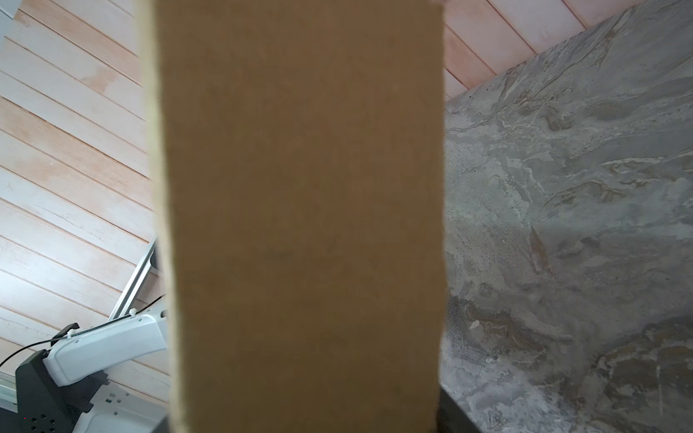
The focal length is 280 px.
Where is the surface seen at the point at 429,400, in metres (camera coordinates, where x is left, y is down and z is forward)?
(-0.019, 0.041, 0.068)

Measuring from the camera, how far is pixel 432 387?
0.069m

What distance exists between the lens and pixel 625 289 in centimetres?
23.3

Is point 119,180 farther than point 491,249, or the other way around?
point 119,180

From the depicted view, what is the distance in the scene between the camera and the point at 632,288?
230 millimetres

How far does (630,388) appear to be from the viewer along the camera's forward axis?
205 millimetres

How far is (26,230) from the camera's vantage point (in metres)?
0.591

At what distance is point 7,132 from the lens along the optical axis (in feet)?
1.869

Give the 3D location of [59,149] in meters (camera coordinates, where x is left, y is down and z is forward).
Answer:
(0.696, -0.152, 0.607)

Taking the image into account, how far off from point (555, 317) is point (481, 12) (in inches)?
16.13

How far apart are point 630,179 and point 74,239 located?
98.0 cm

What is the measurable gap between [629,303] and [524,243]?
98mm

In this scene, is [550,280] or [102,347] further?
[102,347]

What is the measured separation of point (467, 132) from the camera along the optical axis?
1.689ft

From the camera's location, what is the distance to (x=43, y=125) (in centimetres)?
59.3

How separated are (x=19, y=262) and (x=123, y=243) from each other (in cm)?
23.2

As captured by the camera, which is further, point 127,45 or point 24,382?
point 127,45

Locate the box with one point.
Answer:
(300, 236)
